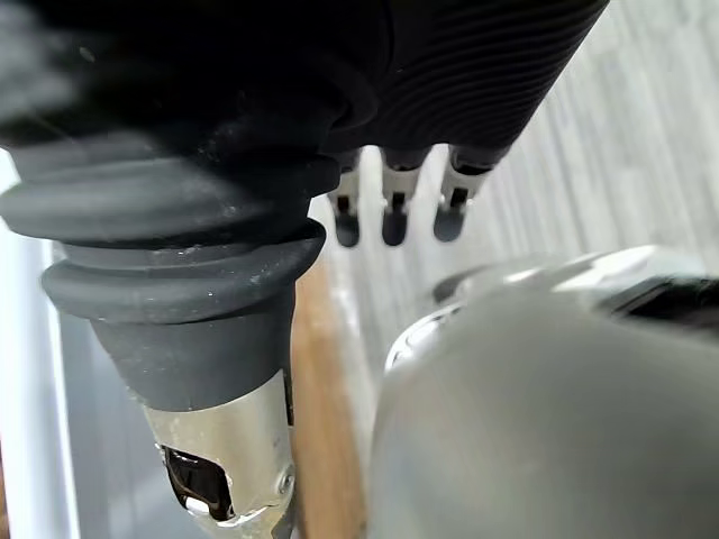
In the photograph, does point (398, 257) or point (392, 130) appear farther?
point (398, 257)

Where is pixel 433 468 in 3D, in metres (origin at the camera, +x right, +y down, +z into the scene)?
(0.021, 0.047, 0.086)

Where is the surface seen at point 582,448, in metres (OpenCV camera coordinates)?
(0.051, 0.037, 0.075)

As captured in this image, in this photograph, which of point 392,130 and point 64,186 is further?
point 392,130

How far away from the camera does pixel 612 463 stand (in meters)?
0.099

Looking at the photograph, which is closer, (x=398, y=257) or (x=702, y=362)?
(x=702, y=362)

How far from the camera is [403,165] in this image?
128 millimetres

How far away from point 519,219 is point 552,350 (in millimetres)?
551

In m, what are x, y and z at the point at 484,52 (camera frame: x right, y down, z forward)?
(0.025, -0.042, 0.062)

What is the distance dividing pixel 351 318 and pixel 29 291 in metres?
0.505

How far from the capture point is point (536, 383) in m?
0.088

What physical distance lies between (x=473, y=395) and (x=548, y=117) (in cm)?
63.7

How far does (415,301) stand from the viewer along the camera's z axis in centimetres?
63.2

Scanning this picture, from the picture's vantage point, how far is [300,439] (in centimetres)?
52.2

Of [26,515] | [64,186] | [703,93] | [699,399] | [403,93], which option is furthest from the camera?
[703,93]

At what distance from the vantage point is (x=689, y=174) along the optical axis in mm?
506

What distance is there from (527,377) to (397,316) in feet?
1.822

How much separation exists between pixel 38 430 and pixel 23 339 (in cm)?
5.8

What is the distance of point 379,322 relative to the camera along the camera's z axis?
654 mm

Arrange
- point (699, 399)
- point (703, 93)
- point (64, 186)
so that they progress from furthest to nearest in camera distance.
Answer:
1. point (703, 93)
2. point (699, 399)
3. point (64, 186)

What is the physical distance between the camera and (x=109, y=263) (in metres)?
0.052

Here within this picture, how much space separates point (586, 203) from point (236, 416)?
645 mm

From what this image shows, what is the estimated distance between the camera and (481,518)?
3.09 inches
